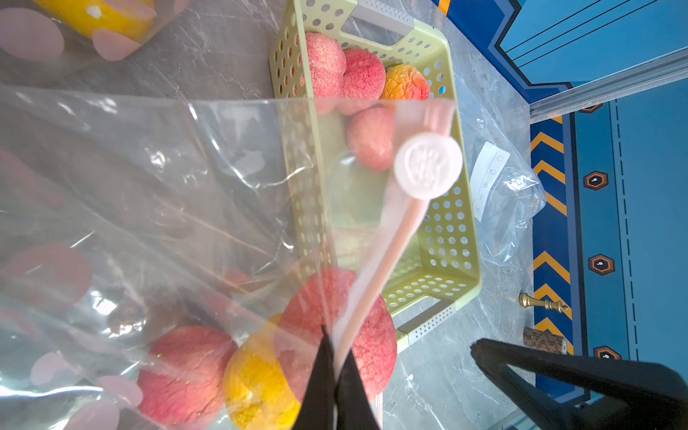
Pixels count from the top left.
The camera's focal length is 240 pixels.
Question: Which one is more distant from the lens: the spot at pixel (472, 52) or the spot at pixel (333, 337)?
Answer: I think the spot at pixel (472, 52).

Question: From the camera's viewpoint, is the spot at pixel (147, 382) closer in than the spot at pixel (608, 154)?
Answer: yes

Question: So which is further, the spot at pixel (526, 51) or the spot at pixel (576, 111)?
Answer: Farther: the spot at pixel (576, 111)

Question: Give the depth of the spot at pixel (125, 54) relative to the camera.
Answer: 16.6 cm, roughly.

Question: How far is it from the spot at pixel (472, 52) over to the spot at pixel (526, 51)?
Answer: It comes to 16.7 cm.

